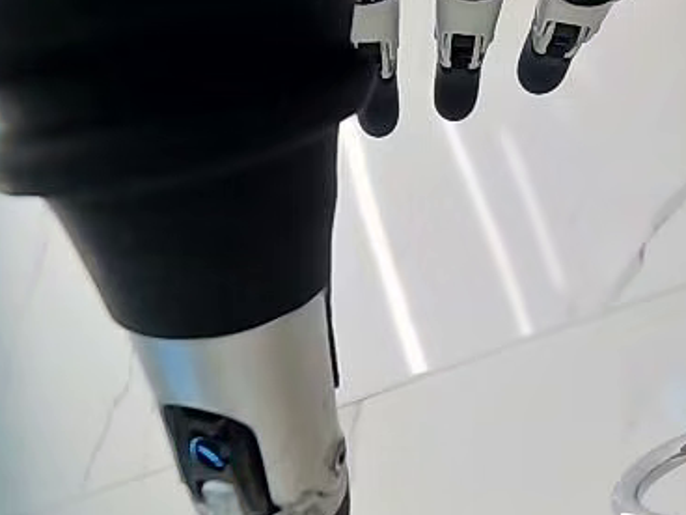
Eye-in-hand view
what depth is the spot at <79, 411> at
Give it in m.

around 1.111 m

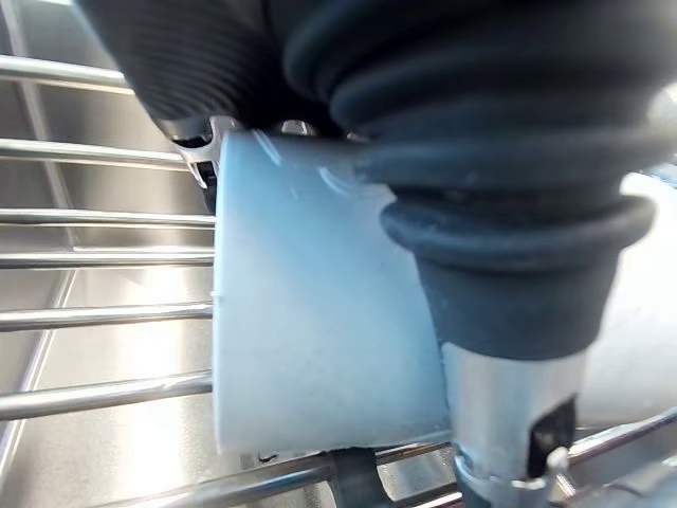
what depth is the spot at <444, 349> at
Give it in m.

around 0.071 m

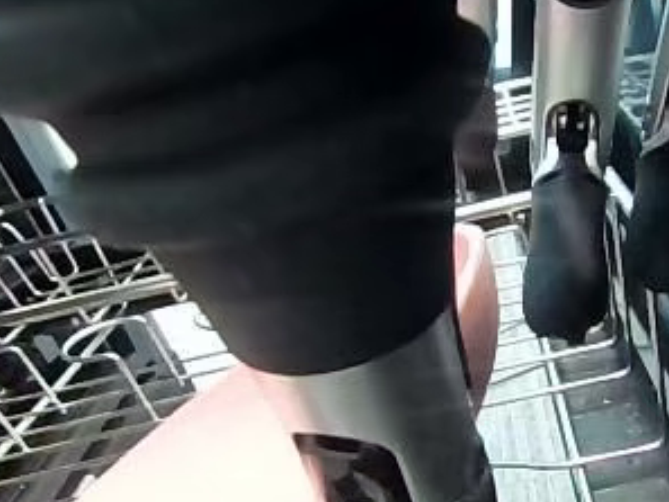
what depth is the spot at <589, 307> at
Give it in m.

around 0.138 m

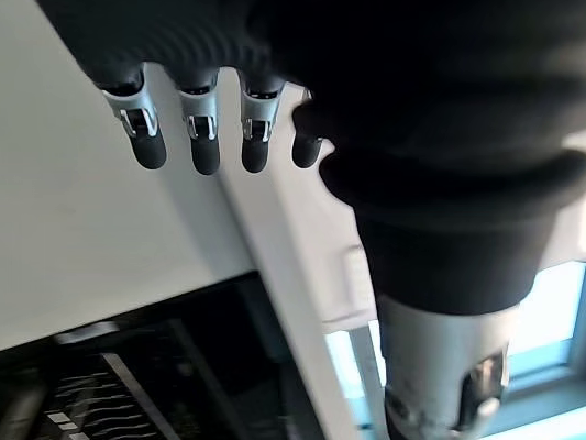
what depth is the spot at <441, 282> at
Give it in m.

around 0.082 m

